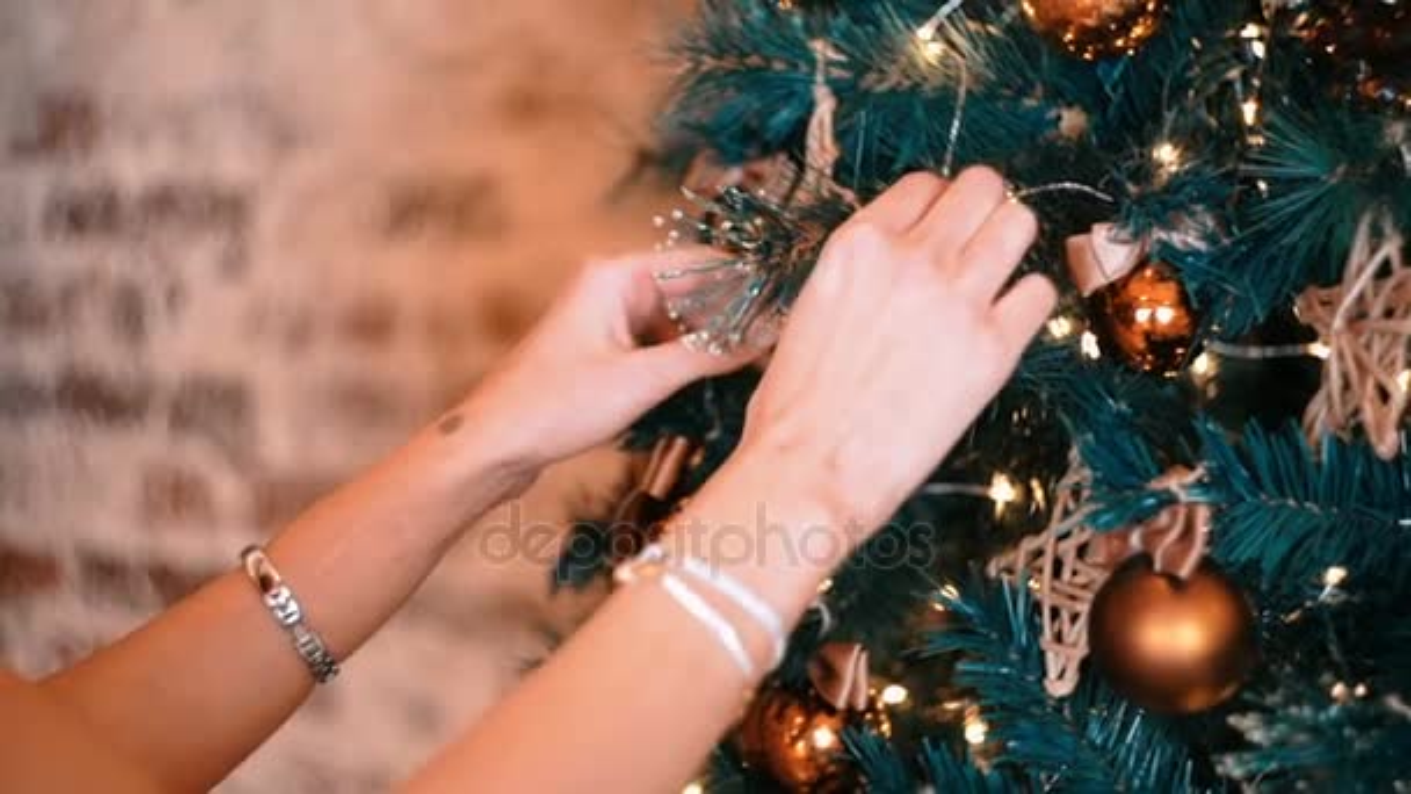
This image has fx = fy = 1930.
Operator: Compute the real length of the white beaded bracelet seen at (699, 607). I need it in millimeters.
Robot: close to 53 mm
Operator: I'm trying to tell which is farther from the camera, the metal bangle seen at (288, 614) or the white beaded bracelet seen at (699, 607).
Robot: The metal bangle is the farther one.
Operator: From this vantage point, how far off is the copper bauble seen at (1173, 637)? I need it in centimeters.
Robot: 66.1 cm or so.
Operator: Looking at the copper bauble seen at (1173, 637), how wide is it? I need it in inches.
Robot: Roughly 2.3 in.
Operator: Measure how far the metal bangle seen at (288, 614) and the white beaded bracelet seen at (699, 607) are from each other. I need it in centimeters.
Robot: Somewhere around 27.3 cm.
